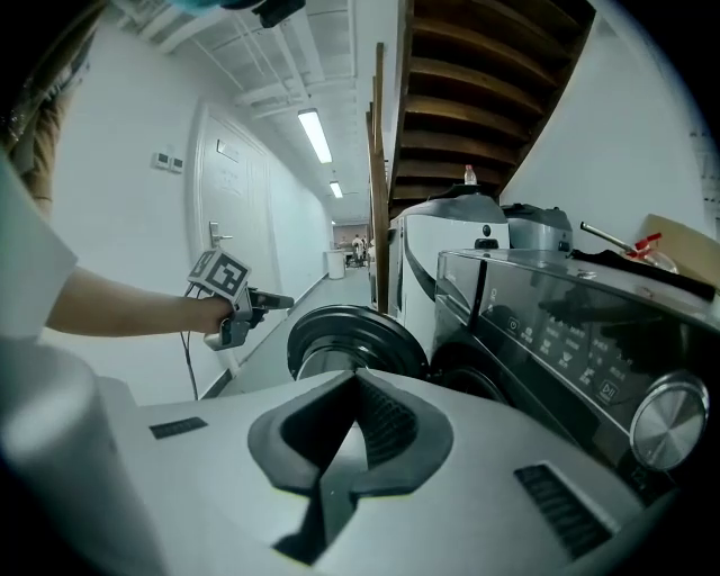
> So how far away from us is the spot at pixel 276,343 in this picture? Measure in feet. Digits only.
5
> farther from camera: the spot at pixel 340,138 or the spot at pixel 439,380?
spot at pixel 340,138
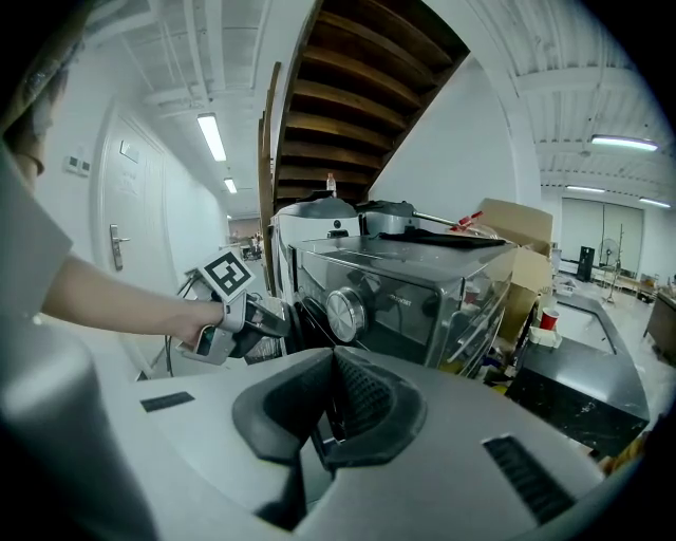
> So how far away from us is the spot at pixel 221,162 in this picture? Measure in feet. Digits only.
8
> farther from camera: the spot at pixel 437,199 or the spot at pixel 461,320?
spot at pixel 437,199
